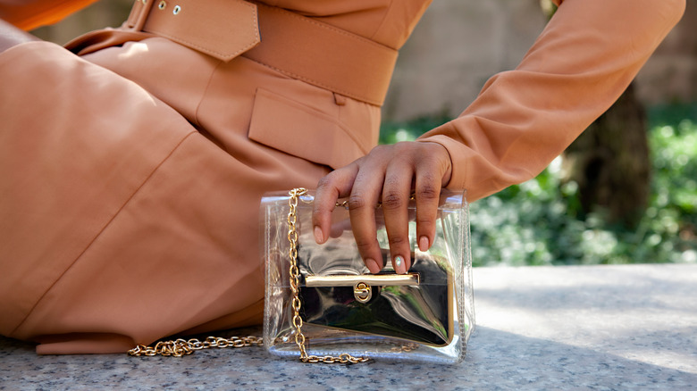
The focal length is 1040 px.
> Find the distance between the transparent vinyl bag at column 363, row 295 and the gold clasp at column 363, row 282. Roughly is fine.
approximately 13 millimeters
> How far back from the lens is the transparent vinyl bag at column 363, row 295? Roughly is fine.
approximately 902 millimeters
> Judge whether the gold clasp at column 363, row 282 lies more than 2000 millimeters away from the camera. (yes/no)
no
> What's the range from the camera to the surface at column 345, row 131? Roughly is fine.
approximately 1036 millimeters
> Could you work out the distance between the surface at column 52, row 2 and the surface at column 332, row 303? Roughly is fine.
approximately 558 millimeters
